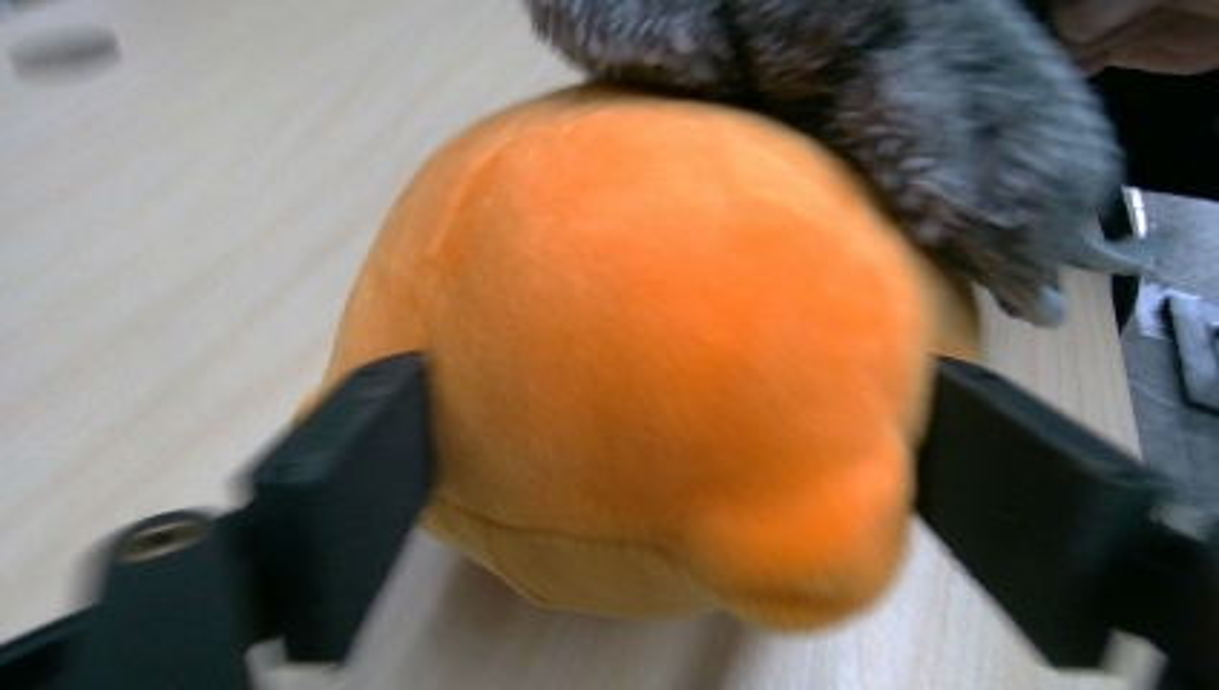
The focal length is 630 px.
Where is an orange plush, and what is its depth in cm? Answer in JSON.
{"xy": [679, 317], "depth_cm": 7.2}
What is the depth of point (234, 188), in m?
0.264
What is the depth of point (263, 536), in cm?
6.0
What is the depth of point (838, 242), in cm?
7.7
